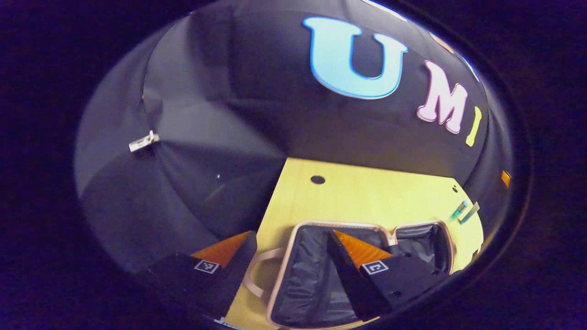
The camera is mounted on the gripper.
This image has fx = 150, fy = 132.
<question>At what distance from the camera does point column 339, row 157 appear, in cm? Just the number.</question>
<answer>58.1</answer>
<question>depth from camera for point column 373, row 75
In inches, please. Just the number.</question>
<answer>11.7</answer>
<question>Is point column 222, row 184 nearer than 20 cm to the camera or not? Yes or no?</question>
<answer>No.</answer>
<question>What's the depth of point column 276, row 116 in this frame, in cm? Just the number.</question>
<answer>45.7</answer>
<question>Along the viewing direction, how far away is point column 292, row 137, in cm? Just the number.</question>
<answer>52.8</answer>
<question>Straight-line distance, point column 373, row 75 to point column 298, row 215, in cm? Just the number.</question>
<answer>51.1</answer>
